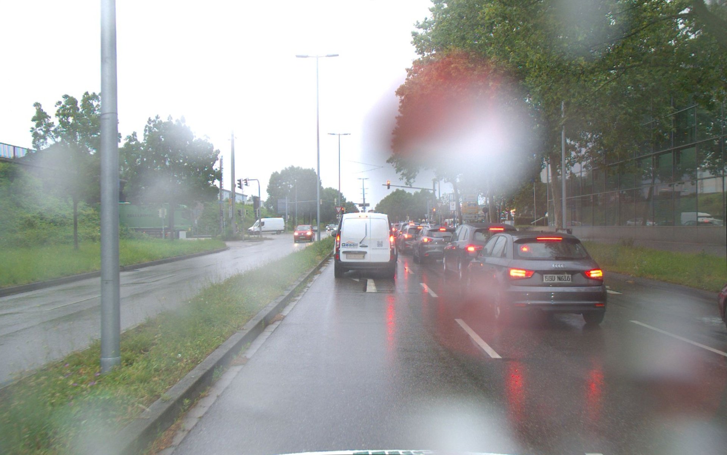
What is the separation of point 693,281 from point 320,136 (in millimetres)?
22388

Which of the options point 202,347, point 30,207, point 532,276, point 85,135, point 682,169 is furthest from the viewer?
point 682,169

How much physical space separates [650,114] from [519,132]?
610 centimetres

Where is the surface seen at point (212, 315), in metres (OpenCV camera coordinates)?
(-2.15, 1.20, 8.42)

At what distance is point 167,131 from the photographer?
43.6 meters

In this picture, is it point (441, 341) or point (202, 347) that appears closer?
point (202, 347)

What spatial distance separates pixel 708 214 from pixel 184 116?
33643 millimetres

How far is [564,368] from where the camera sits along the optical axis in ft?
29.8

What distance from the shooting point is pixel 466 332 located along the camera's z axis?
891 cm

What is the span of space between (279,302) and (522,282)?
4.17 meters

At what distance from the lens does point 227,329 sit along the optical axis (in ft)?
25.2

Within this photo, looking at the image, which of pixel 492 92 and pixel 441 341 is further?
pixel 492 92

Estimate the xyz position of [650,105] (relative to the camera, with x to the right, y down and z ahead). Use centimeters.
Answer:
(1330, -532, 2893)

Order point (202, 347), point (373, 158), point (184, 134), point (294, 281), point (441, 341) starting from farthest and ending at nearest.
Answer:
point (184, 134) > point (373, 158) > point (294, 281) > point (441, 341) > point (202, 347)

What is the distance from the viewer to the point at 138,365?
5.80 m

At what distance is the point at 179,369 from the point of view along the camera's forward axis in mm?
5790

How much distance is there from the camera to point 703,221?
3339cm

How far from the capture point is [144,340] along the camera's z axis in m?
6.92

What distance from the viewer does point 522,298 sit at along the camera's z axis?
364 inches

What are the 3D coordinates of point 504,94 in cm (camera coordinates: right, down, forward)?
(622, -564, 2807)

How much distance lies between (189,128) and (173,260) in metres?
17.5

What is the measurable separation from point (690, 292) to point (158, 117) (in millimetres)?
37986

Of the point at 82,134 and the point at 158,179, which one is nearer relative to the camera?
the point at 82,134
